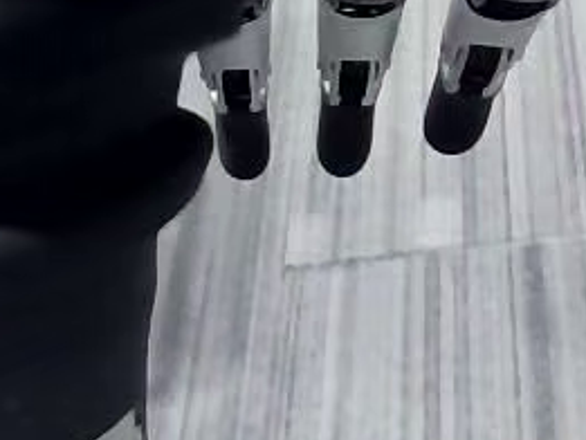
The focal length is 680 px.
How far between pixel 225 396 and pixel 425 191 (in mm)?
222

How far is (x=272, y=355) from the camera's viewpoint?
50.3cm

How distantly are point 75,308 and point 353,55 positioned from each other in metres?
0.110

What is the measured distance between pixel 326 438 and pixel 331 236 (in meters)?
0.167

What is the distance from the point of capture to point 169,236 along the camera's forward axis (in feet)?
2.003

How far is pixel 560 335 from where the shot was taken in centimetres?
44.0

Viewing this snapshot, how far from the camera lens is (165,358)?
53.7 centimetres

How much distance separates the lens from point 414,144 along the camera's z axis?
57.7cm

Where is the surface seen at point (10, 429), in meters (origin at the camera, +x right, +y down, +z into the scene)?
(-0.025, 0.019, 0.058)

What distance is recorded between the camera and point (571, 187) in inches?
19.75

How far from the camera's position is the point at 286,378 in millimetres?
488

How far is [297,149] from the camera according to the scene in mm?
619

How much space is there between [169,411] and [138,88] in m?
0.485

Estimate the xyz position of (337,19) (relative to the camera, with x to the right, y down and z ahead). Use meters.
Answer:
(0.009, -0.038, 0.137)

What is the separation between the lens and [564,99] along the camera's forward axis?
55.0cm

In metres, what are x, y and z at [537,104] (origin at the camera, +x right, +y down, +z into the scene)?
(0.192, -0.088, 0.556)

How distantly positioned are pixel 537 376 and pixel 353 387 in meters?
0.121

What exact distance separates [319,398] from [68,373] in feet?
1.403

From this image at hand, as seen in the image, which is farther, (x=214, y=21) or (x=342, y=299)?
(x=342, y=299)

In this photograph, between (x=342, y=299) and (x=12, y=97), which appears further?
(x=342, y=299)
